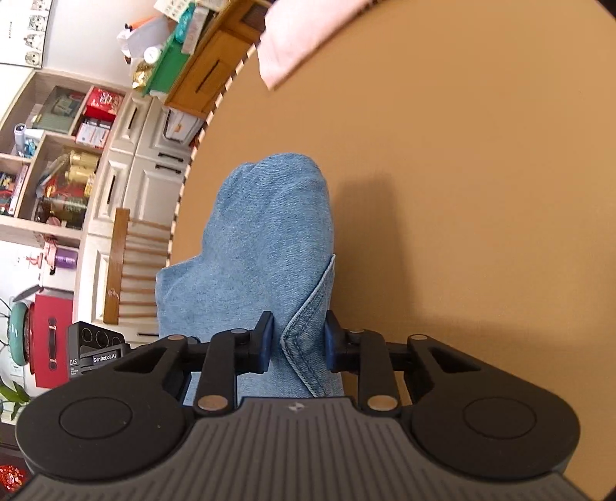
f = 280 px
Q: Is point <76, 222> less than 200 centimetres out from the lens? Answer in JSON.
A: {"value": true}
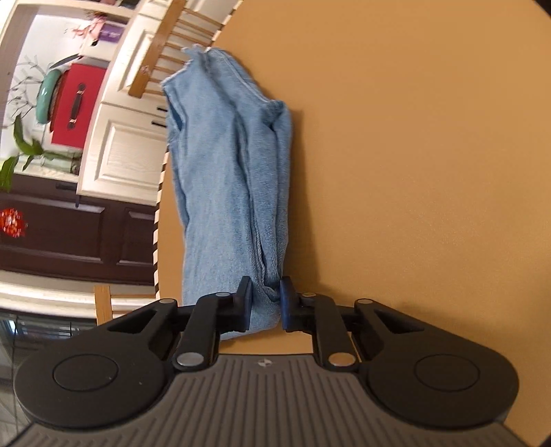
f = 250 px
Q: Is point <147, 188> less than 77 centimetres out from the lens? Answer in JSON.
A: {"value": false}
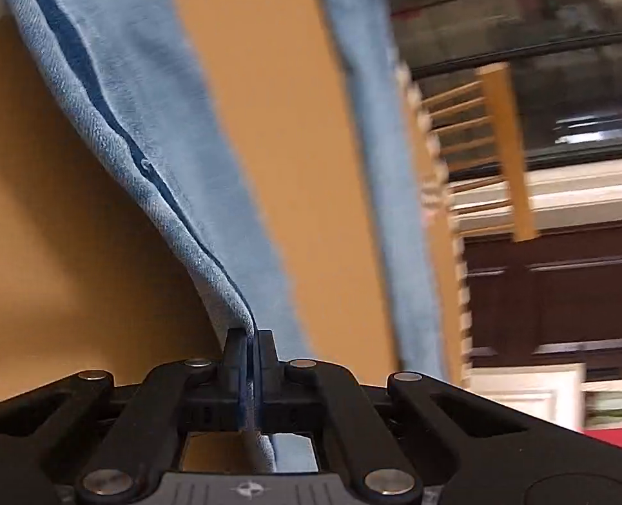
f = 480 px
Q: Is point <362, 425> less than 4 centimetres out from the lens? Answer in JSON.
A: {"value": false}
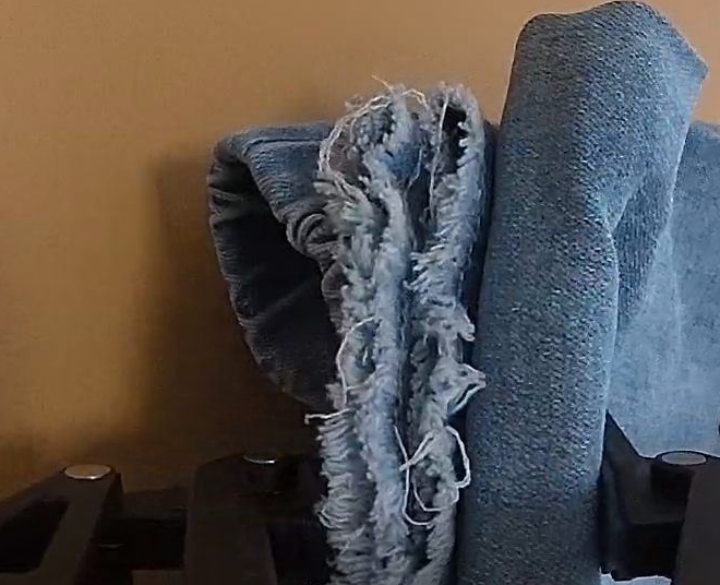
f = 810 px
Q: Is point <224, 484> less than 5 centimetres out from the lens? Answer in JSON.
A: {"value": false}
